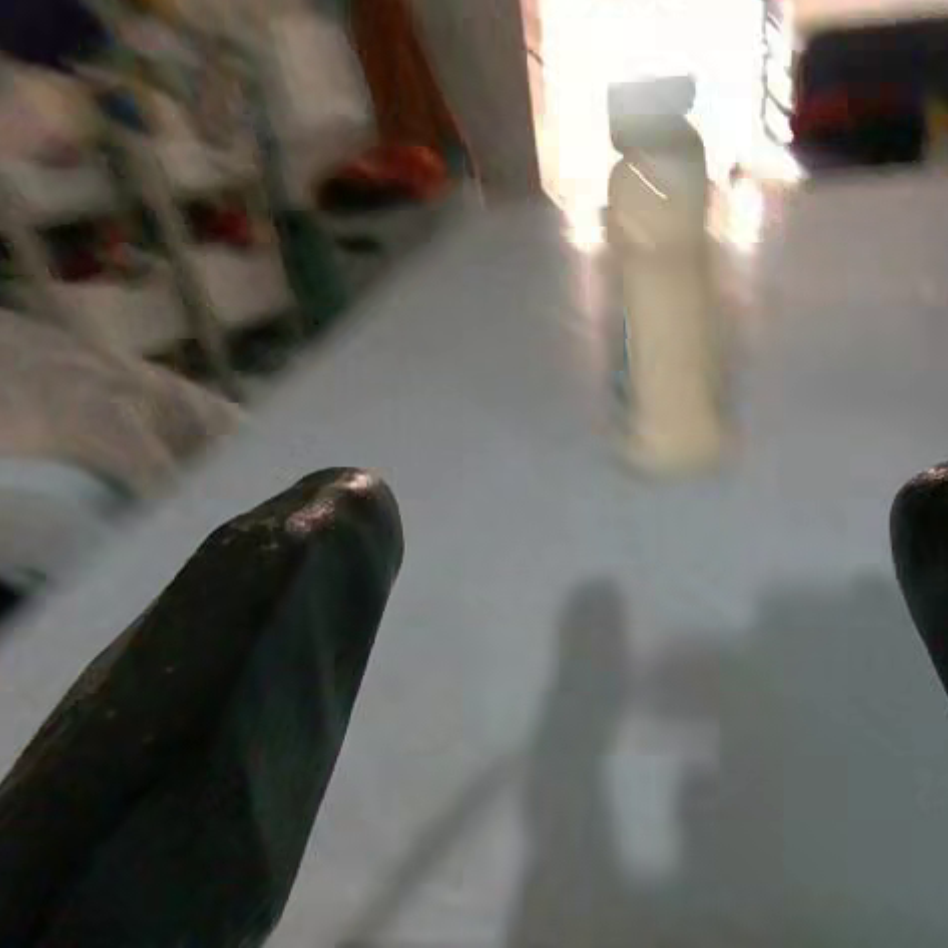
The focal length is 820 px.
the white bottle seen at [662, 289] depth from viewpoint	11.1 inches
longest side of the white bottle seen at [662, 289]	5.3 inches
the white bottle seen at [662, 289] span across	1.3 inches
